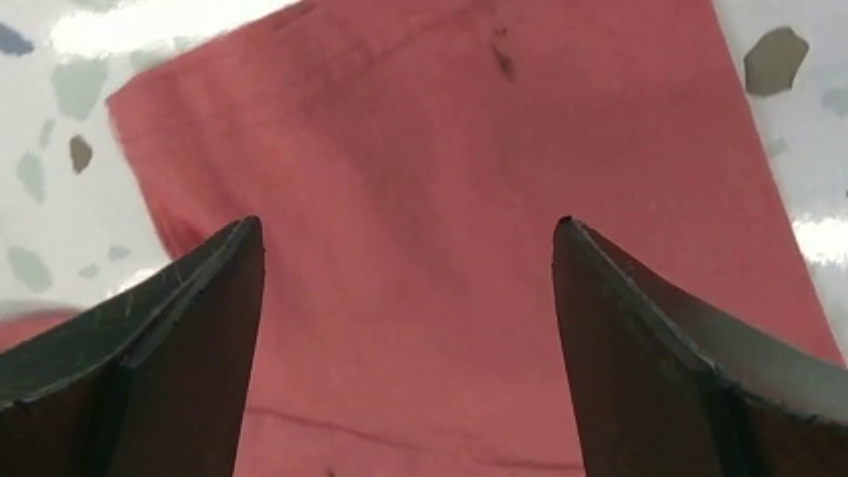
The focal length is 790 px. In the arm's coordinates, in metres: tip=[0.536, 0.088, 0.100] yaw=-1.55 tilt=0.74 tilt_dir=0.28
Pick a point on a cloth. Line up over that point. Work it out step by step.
Cloth: at (514, 73)
Where the gripper would land: (474, 161)
Error right in the picture ≈ 0.011 m
Error up in the picture ≈ 0.026 m
Picture right, in the arm's axes = (cos(yaw), sin(yaw)) = (cos(-1.55), sin(-1.55)) = (0.021, -1.000)
Picture up, in the arm's axes = (-sin(yaw), cos(yaw)) = (1.000, 0.021)
Move = error right · picture right + error up · picture up = 0.011 · (0.021, -1.000) + 0.026 · (1.000, 0.021) = (0.026, -0.010) m
Target = tip + move = (0.536, 0.088) + (0.026, -0.010) = (0.562, 0.078) m
Distance to move = √(0.026² + (-0.010)²) = 0.028 m
Already lined up (within 0.02 m)? 0.028 ≥ 0.02, so no
